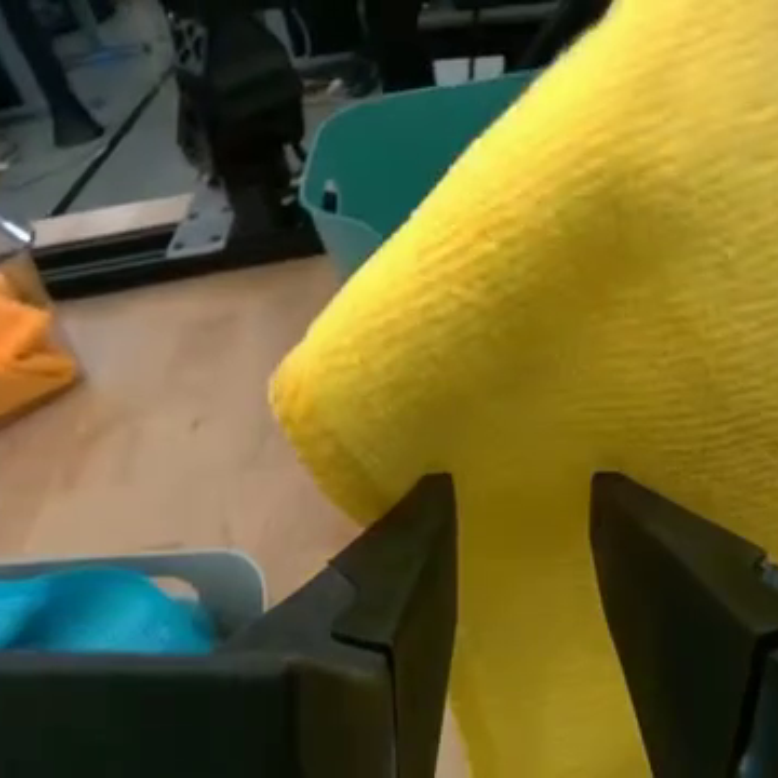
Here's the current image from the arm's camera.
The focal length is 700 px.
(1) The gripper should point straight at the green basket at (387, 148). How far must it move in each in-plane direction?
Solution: 0.060 m to the left, then 0.052 m up.
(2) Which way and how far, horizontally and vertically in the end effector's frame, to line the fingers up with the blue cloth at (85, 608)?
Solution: 0.137 m to the left, then 0.093 m down.
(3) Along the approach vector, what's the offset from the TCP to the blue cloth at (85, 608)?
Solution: ~0.101 m.
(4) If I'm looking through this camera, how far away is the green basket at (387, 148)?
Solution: ~0.485 m.
